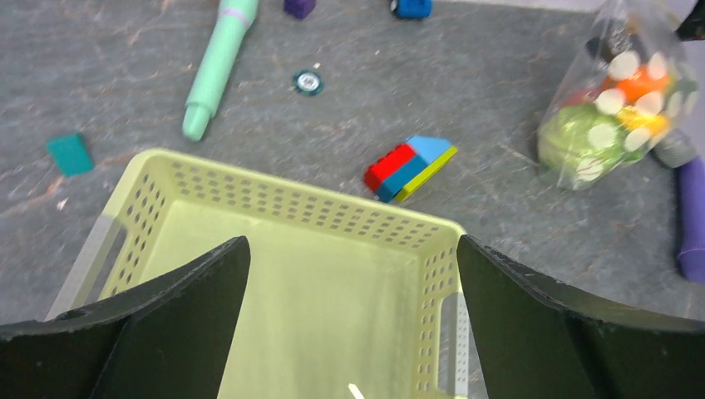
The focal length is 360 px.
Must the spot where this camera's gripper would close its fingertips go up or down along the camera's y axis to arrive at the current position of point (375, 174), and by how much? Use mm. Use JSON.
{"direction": "up", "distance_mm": 47}

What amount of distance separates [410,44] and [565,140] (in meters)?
0.263

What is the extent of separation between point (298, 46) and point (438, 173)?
0.834ft

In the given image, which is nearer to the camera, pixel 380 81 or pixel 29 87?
pixel 29 87

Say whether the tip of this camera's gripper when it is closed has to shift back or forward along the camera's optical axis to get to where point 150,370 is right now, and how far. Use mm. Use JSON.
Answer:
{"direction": "back", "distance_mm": 73}

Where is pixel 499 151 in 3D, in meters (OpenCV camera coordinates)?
(0.197, -0.068, 0.502)

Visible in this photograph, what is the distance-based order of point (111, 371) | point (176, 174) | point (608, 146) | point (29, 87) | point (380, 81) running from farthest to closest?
1. point (380, 81)
2. point (608, 146)
3. point (29, 87)
4. point (176, 174)
5. point (111, 371)

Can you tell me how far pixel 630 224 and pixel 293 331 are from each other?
49.2 cm

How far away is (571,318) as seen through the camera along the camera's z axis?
7.1cm

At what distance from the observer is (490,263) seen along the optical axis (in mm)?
112

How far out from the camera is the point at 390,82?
0.503 meters

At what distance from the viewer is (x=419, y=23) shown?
0.573 metres

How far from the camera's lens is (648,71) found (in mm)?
396

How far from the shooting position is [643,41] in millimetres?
391

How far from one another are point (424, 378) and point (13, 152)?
442mm

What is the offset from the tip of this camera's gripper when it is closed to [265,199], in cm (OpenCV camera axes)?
(-8.6, -1.9, 19.1)

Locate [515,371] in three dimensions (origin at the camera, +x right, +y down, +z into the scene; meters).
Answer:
(0.042, 0.046, 0.096)

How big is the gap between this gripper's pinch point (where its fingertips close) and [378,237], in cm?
22.7

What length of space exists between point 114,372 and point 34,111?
427 millimetres

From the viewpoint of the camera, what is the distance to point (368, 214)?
335 mm

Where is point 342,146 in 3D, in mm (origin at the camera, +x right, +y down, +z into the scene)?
(-19, -66, 439)

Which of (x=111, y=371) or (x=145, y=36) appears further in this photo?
(x=145, y=36)

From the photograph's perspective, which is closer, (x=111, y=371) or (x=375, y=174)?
(x=111, y=371)

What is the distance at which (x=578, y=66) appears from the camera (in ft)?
1.443

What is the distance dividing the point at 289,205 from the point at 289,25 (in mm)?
295

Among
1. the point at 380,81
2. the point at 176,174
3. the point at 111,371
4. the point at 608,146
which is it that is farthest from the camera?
the point at 380,81

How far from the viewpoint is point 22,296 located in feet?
0.973
